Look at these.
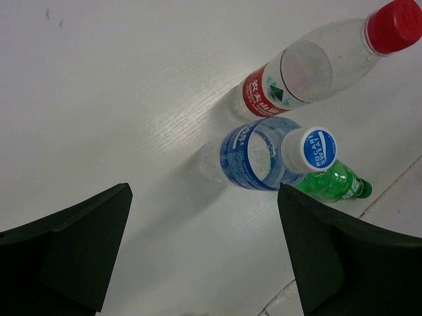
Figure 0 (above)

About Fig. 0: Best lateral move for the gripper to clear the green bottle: left.
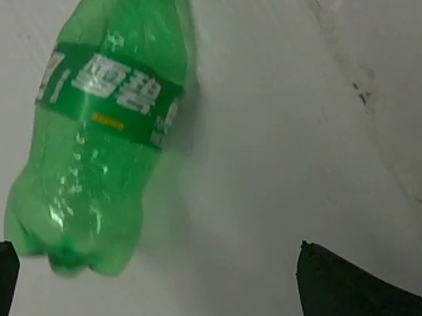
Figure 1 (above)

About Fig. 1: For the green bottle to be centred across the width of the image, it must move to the right.
